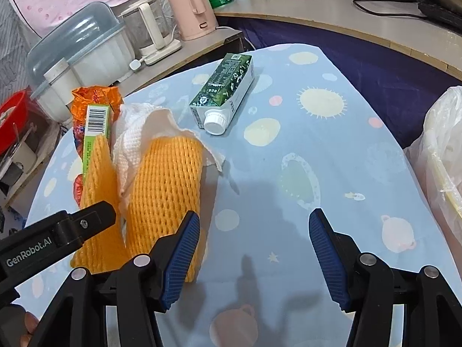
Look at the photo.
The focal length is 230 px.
**Scanning the photo from its right edge to its left, does the centre come after or before the white paper towel at 140,124? Format: JSON**
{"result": "before"}

**Which image direction, left or right, takes a centred tool toward the kettle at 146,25? Format: JSON**
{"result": "left"}

